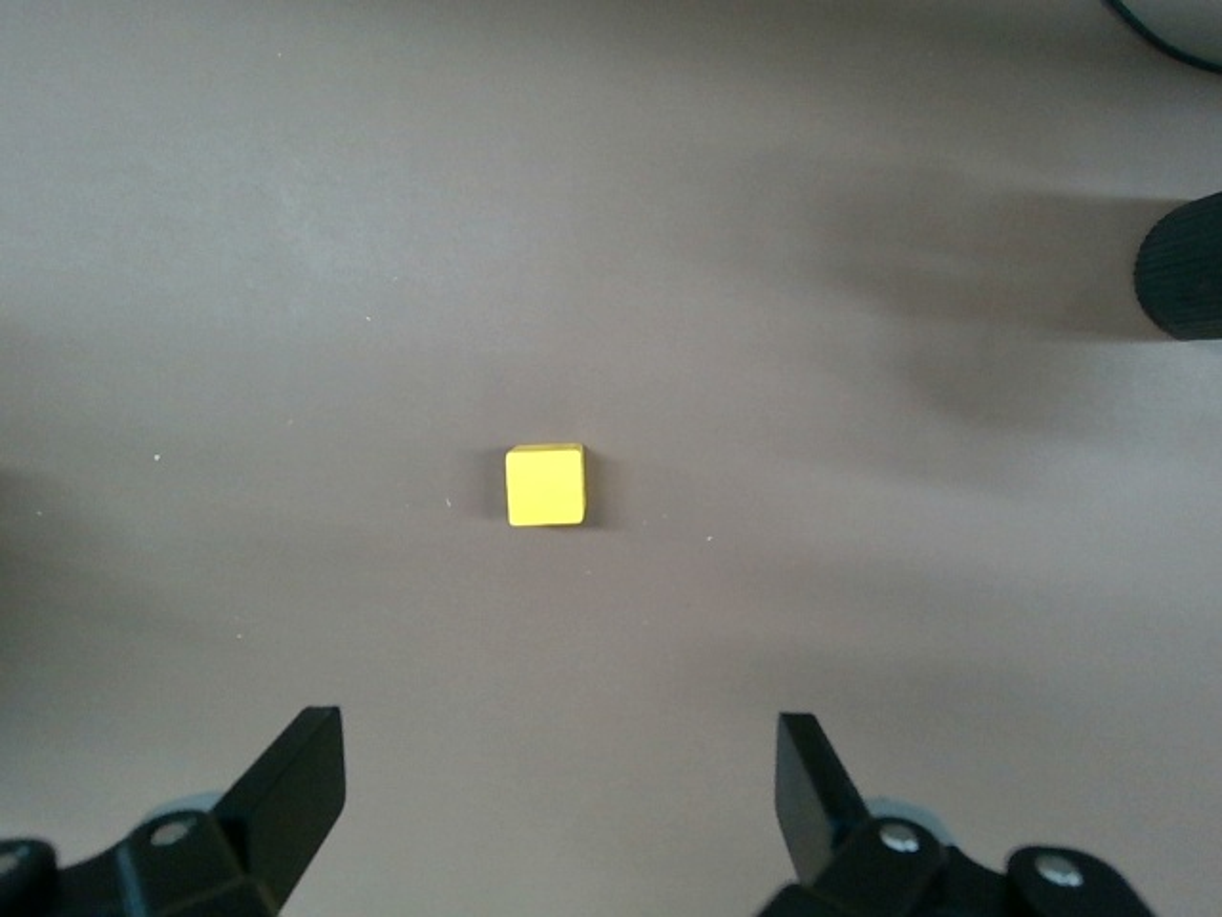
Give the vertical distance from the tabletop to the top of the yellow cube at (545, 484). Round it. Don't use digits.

two inches

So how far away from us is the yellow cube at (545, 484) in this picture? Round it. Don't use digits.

nineteen inches

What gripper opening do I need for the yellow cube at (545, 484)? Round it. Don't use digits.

two inches

